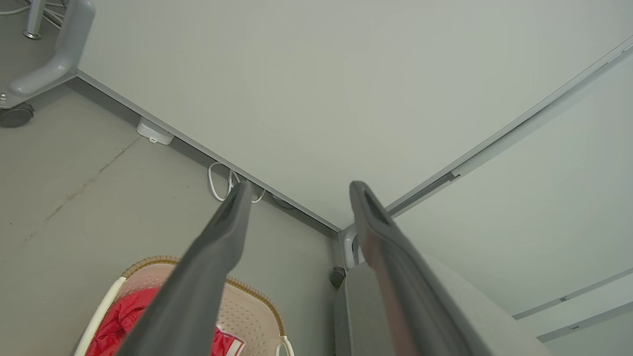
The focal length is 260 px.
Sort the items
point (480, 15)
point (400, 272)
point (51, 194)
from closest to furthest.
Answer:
point (400, 272), point (51, 194), point (480, 15)

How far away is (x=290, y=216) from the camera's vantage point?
0.959 m

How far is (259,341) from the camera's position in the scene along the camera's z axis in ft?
1.586

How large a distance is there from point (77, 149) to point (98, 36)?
260mm

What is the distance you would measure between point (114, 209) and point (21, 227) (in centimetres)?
14.9

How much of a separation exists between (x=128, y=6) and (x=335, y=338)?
91.6 centimetres

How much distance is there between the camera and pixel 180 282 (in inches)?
2.51

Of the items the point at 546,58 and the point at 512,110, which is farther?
the point at 512,110

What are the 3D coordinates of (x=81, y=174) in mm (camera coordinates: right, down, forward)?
(-502, -6, 535)

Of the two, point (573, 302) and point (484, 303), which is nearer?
point (484, 303)

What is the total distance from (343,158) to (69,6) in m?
0.735

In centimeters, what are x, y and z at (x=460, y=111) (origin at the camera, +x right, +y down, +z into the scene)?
(38.7, -17.8, 70.3)

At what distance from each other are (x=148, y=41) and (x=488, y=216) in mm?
1157

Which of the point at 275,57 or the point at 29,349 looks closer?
the point at 29,349

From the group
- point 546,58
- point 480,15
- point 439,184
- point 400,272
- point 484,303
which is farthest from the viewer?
point 439,184

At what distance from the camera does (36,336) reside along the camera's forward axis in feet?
1.166

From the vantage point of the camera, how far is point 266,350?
18.44 inches

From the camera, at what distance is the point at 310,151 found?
764 mm

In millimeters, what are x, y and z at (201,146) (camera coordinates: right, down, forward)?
(-329, -91, 739)

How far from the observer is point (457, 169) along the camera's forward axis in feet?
2.733

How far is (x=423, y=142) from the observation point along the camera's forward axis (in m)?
0.760

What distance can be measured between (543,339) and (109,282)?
1.762m

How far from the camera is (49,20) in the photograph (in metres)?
0.702
